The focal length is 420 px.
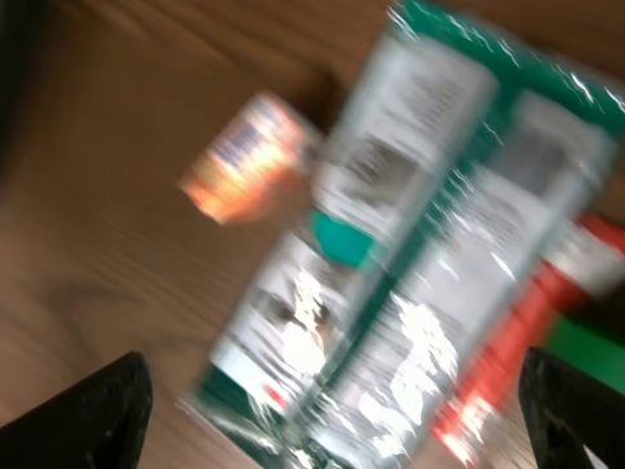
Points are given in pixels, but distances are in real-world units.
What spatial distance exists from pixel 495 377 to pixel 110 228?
0.935ft

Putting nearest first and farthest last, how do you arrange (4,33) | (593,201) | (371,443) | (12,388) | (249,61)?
(593,201)
(371,443)
(249,61)
(4,33)
(12,388)

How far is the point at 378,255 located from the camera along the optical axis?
23.9 cm

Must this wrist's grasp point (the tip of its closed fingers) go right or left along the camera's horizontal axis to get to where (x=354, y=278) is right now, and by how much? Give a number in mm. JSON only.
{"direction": "right", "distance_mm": 21}

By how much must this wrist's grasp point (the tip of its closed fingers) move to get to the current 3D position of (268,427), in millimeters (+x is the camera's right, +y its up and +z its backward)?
(-31, -92, -181)

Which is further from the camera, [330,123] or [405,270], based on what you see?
[330,123]

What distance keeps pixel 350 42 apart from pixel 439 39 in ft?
0.187

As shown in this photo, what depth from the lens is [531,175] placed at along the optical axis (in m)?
0.217

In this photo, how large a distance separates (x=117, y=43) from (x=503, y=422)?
14.35 inches

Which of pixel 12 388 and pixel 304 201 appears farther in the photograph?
pixel 12 388

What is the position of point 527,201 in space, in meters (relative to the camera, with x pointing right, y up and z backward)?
(0.115, 0.018, -0.219)

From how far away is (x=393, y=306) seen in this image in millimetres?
243

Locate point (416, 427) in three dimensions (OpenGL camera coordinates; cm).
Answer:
(6.2, -11.5, -24.9)

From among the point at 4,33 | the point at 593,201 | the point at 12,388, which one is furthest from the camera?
the point at 12,388

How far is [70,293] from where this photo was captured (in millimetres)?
342

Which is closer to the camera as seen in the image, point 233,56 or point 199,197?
point 199,197

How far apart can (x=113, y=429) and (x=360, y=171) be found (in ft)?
0.588

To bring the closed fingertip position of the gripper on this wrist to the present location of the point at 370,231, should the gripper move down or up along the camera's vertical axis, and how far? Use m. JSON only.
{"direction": "up", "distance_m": 0.036}

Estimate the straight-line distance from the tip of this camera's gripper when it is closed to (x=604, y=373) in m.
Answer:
0.149

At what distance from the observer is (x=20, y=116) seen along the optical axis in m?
0.347

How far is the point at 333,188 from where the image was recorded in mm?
237

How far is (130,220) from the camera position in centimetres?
31.9

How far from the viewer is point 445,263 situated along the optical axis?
0.234 metres

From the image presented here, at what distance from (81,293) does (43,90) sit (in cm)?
16.4

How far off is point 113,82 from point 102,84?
0.43 inches

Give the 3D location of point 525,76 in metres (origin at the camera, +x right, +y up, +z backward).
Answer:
(0.112, 0.083, -0.217)

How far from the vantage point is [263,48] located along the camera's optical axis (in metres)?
0.277
